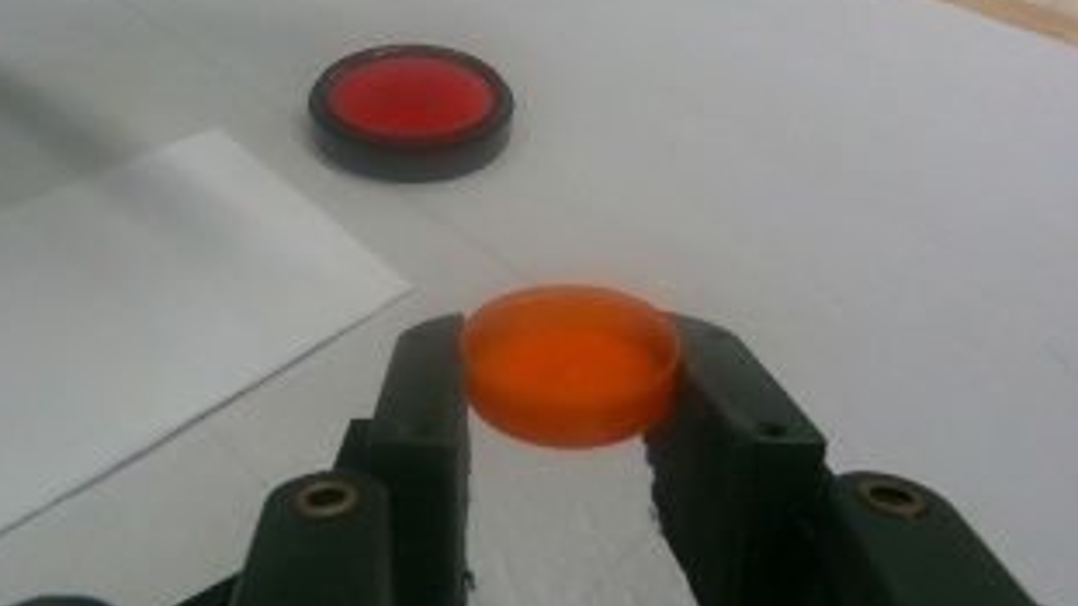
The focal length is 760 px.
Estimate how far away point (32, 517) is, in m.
0.156
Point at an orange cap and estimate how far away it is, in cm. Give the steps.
Pixel: (570, 348)
Edge pixels: (466, 365), (677, 365)
Size in the image = 677 − 466 = 211 px
Actual size ≈ 2.3 cm
Distance from the camera = focal length × actual size / size in the image = 760 × 2.3 / 211 = 8.3 cm
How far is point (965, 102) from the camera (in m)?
0.295
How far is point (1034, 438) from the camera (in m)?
0.183
